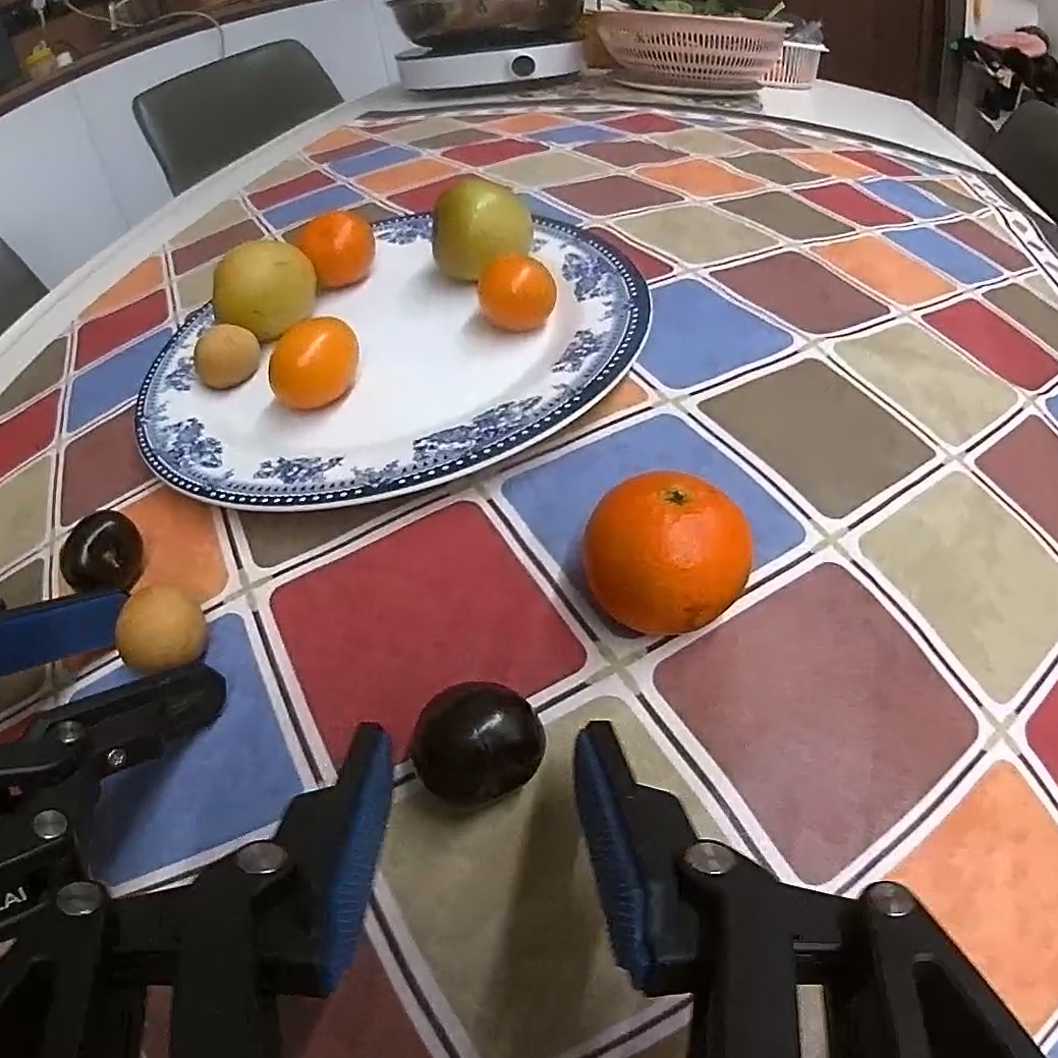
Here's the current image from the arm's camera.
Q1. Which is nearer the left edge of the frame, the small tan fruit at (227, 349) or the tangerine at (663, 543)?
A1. The small tan fruit

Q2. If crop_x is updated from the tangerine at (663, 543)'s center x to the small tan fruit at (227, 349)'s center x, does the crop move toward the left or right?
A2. Left

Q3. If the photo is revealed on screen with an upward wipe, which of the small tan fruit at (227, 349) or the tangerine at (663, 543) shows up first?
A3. The tangerine

